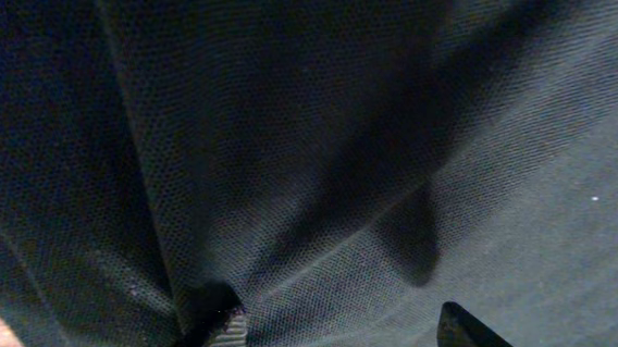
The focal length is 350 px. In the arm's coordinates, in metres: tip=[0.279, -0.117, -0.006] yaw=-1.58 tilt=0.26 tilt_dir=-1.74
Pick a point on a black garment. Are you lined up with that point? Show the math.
Black garment: at (360, 161)
Going straight down, the gripper lands at: (325, 305)
Gap right in the image ~ 0.009 m
Gap up in the image ~ 0.043 m
Image right, in the arm's axes = (cos(yaw), sin(yaw)) = (cos(-1.58), sin(-1.58)) = (-0.009, -1.000)
Image up, in the arm's axes = (-sin(yaw), cos(yaw)) = (1.000, -0.009)
Move = gap right * image right + gap up * image up = 0.009 * (-0.009, -1.000) + 0.043 * (1.000, -0.009) = (0.043, -0.009) m
Target = tip + move = (0.279, -0.117) + (0.043, -0.009) = (0.322, -0.126) m
Distance to move = sqrt(0.043**2 + (-0.009)**2) = 0.044 m
Lined up (within 0.02 m)? 0.044 >= 0.02, so no
